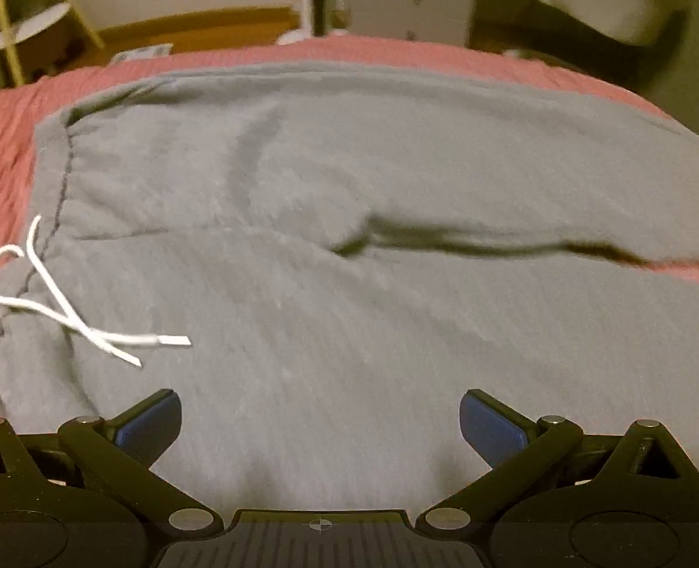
### Locate a white drawstring with one point.
x=68, y=313

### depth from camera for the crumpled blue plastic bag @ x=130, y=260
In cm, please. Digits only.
crumpled blue plastic bag not visible

